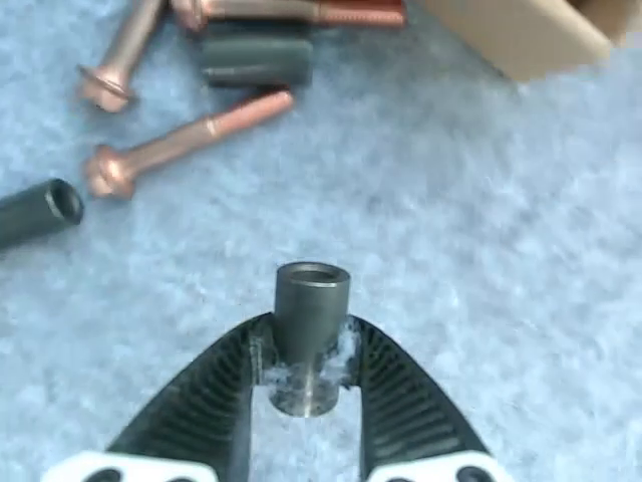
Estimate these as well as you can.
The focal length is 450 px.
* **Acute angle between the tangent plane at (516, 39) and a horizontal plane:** 89 deg
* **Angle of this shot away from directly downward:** 12 deg
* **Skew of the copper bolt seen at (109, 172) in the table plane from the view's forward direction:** 71 deg
